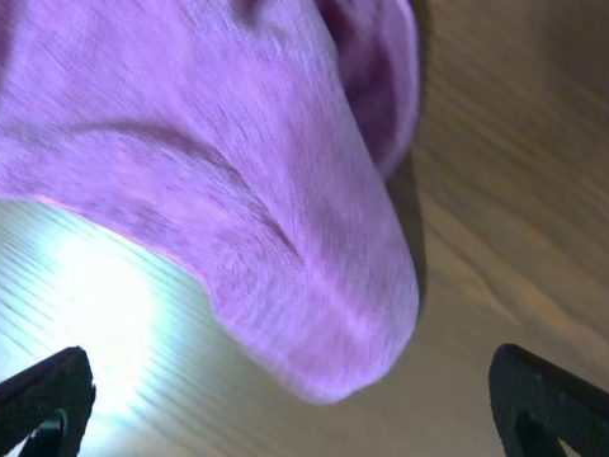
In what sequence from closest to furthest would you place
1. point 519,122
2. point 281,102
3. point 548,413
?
point 548,413 < point 281,102 < point 519,122

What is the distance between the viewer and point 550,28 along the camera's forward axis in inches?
8.66

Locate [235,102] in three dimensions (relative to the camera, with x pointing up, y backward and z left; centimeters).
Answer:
(6.5, -21.0, 3.6)

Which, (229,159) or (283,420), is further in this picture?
(283,420)

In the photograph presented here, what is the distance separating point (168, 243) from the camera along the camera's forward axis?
23.1 centimetres

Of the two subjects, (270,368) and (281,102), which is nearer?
(281,102)

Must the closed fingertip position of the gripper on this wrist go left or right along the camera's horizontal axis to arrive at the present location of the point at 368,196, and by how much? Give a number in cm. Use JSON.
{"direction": "right", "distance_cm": 3.7}

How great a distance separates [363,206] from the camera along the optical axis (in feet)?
0.689

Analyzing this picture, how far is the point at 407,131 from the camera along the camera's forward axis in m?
0.225

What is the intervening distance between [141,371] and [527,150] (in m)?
0.256

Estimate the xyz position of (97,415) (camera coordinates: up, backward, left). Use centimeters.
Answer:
(-11.6, -24.8, 12.9)

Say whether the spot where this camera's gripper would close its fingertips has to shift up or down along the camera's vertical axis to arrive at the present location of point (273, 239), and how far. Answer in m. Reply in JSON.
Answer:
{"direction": "up", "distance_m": 0.029}

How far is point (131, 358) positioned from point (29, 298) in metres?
0.069

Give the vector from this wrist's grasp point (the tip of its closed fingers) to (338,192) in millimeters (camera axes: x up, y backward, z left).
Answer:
(53, -112, -21)

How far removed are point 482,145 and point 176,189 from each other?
0.170 m

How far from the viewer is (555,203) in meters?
0.235

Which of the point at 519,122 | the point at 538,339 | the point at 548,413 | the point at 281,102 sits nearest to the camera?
the point at 548,413

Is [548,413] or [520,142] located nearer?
[548,413]

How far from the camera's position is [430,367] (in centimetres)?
24.9

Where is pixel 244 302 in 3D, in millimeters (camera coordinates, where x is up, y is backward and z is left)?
(-41, -227, 33)

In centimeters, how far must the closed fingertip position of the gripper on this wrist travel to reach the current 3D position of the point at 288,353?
14.6

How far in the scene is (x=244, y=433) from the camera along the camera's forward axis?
0.828ft

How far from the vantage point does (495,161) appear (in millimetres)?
230

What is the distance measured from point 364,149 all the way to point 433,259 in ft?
0.256

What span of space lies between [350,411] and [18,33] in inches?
11.23

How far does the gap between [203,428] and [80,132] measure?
0.189m

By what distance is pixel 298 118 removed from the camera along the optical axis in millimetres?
201
